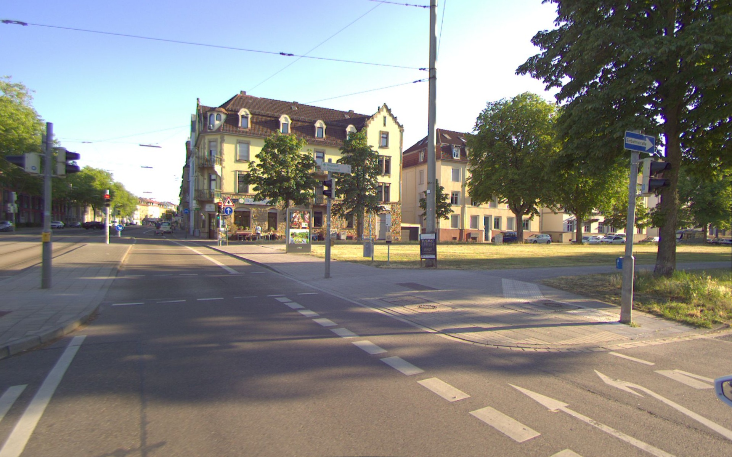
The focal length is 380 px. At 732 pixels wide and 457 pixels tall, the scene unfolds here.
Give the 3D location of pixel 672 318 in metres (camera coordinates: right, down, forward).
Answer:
(5.76, 1.59, 7.11)

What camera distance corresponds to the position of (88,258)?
46.1 ft

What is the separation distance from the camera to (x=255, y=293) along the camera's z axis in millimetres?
8782

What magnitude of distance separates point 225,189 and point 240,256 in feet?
84.9

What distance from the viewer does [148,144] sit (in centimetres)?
3260

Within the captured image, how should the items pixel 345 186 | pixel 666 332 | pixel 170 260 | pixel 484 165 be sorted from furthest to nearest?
pixel 484 165, pixel 345 186, pixel 170 260, pixel 666 332

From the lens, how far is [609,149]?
32.2 feet

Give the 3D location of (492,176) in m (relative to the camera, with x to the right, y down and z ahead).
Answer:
(12.65, -5.41, 38.60)

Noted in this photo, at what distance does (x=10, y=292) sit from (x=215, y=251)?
48.7ft

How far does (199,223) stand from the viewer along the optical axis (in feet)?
148

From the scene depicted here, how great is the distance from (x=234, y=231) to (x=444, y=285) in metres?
36.1

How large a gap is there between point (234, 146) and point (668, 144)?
3943 centimetres

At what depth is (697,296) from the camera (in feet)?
28.4

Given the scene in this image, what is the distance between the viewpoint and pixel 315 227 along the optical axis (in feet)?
151

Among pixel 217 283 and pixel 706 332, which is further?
pixel 217 283

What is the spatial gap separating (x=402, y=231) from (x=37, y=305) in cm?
4676

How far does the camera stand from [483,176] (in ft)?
136

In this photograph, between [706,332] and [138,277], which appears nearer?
[706,332]

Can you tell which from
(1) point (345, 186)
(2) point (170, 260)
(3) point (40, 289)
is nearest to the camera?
(3) point (40, 289)

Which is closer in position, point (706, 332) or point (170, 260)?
point (706, 332)

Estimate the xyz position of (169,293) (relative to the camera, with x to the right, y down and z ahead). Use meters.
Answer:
(-4.41, 1.33, 8.32)

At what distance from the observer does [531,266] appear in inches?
625

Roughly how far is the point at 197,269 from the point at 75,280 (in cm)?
378
